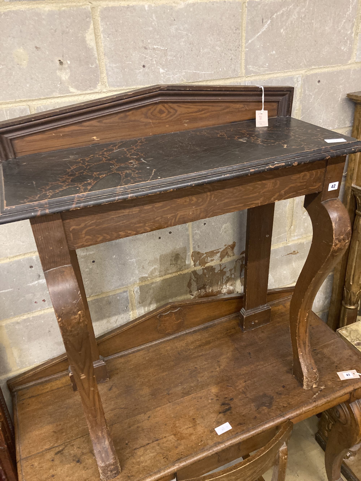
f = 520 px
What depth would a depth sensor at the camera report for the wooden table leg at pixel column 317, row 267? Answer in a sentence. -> The wooden table leg at pixel column 317, row 267 is at a depth of 152cm.
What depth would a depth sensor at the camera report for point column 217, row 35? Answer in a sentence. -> Point column 217, row 35 is at a depth of 162cm.
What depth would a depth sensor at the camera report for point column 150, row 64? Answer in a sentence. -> Point column 150, row 64 is at a depth of 157cm.
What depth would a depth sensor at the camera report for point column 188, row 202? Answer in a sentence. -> Point column 188, row 202 is at a depth of 131cm.
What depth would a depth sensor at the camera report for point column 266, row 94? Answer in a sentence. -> Point column 266, row 94 is at a depth of 163cm.
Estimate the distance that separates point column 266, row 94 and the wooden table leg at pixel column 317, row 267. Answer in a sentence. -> Taking depth into account, point column 266, row 94 and the wooden table leg at pixel column 317, row 267 are 56cm apart.
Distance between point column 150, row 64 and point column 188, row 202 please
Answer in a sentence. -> A straight line from point column 150, row 64 to point column 188, row 202 would be 53cm long.
